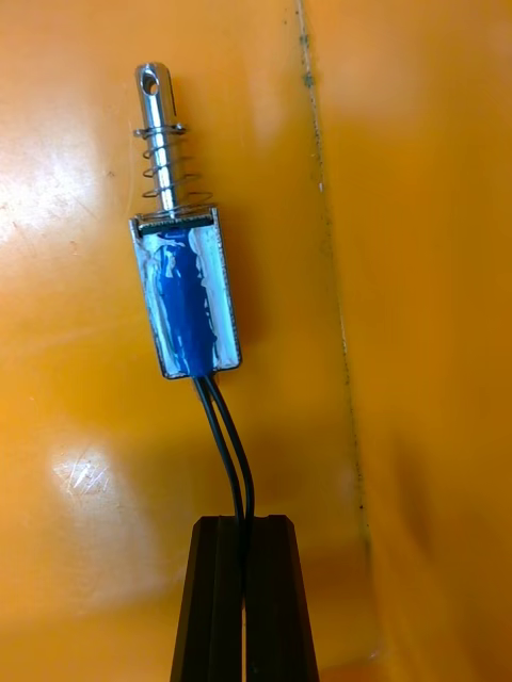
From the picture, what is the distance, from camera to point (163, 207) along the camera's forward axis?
0.241ft

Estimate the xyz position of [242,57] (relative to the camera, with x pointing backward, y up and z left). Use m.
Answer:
(-0.075, 0.050, 0.001)

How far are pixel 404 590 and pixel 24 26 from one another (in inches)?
5.58

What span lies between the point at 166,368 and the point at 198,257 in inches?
0.83

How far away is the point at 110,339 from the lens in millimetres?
90

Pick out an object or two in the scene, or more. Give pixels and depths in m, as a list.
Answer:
- spring (160, 171): 0.071 m

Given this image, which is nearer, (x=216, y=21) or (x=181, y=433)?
(x=216, y=21)

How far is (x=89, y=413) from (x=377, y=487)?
0.07 metres

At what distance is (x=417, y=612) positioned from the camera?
0.316 ft

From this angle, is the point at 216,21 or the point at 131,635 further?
the point at 131,635

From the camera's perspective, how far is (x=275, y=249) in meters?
0.09

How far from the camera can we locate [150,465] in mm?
103

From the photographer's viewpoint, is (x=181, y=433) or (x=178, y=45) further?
(x=181, y=433)

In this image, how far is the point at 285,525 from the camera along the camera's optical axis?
0.304 ft

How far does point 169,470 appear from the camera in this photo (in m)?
0.10

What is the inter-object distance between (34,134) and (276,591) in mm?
96

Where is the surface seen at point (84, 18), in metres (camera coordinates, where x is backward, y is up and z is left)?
(-0.071, 0.053, 0.027)

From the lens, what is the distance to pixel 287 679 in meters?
0.06
